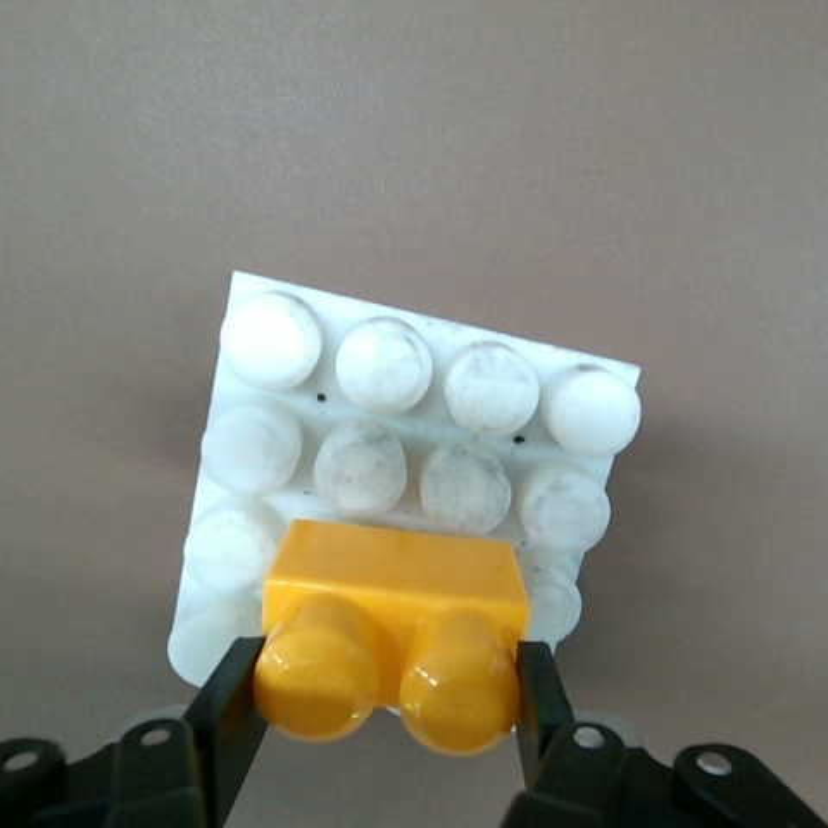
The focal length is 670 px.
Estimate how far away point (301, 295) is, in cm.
19.4
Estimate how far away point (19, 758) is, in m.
0.11
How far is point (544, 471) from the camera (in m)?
0.19
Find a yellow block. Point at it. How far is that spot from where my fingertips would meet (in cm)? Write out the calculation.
Where the fingertips would meet: pixel (391, 674), depth: about 16.4 cm
Yellow block: pixel (380, 616), depth: about 15.1 cm
Ahead = object depth - fingertip depth = 15.1 - 16.4 = -1.3 cm
Right of the fingertips: about -0.2 cm
Down from the fingertips: about -1.8 cm
Straight-line distance = sqrt(ahead^2 + right^2 + down^2) = sqrt((-1.3)^2 + (-0.2)^2 + (-1.8)^2) = 2.2 cm
